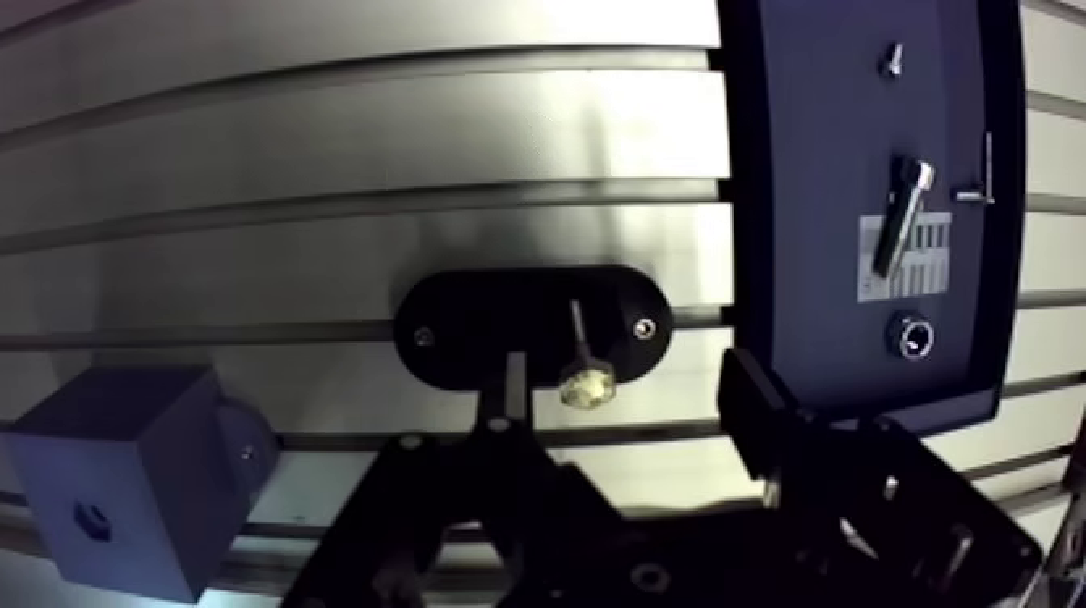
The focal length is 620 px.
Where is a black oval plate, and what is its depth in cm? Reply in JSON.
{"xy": [459, 324], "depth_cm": 22.5}
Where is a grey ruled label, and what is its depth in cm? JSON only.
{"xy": [907, 267], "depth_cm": 22.4}
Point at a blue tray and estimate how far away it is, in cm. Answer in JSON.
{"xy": [807, 177], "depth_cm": 21.4}
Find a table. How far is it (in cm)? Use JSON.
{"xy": [324, 144], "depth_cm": 21.7}
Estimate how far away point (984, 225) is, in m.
0.217
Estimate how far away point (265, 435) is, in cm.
24.6
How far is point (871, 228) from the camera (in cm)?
21.9
